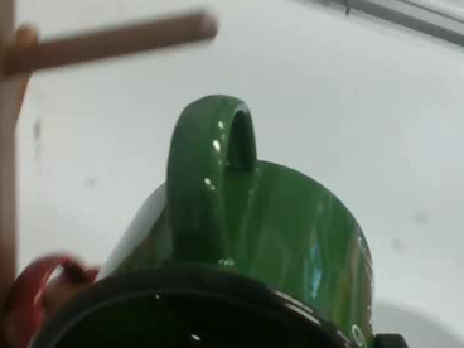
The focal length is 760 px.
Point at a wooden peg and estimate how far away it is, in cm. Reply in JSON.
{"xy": [194, 27], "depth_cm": 20.4}
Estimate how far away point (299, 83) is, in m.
0.684
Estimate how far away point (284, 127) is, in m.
0.644
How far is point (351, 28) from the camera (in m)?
0.754
